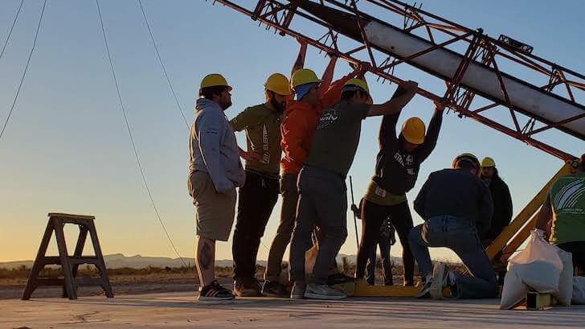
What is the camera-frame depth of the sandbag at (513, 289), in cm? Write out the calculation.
Opposite edges: (511, 270), (504, 309)
Actual size parallel to the image plane ≈ 32.0 cm
Apparent size = √((511 − 504)² + (309 − 270)²) = 40 px
Focal length ≈ 900 px
Depth = focal length × actual size ÷ apparent size = 900 × 32.0 ÷ 40 = 720.0 cm
